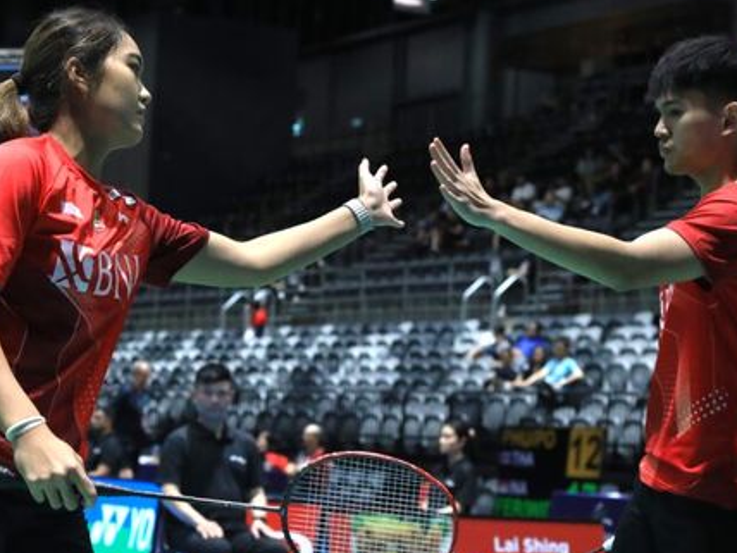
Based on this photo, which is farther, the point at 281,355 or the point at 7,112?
the point at 281,355

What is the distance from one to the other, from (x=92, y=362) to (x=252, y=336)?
20745 millimetres

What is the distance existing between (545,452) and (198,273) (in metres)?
11.0

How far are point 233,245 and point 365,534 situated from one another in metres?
0.80

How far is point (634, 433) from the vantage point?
1500 cm

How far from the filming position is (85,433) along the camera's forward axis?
10.1 feet

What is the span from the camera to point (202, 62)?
30348 millimetres

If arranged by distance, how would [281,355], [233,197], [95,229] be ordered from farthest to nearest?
[233,197] → [281,355] → [95,229]

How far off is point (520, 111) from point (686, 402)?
2910 centimetres

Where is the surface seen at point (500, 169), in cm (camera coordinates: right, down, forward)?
(206, -167, 2763)

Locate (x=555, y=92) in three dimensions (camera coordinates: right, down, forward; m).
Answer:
(3.30, -3.25, 31.22)

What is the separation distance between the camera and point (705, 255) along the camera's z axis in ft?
11.0

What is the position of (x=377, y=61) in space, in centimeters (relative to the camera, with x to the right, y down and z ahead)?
(19, -431, 3537)

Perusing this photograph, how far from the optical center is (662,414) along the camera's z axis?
3.59 meters

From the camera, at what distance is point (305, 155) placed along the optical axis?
34987mm

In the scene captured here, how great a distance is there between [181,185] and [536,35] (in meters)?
6.75

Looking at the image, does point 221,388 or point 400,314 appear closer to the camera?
point 221,388

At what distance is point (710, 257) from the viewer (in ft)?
11.0

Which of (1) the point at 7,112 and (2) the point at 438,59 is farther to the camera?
(2) the point at 438,59

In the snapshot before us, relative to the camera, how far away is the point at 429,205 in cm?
2682

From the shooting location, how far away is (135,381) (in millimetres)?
15816

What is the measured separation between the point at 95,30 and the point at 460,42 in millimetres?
30193

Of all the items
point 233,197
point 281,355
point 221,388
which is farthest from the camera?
point 233,197
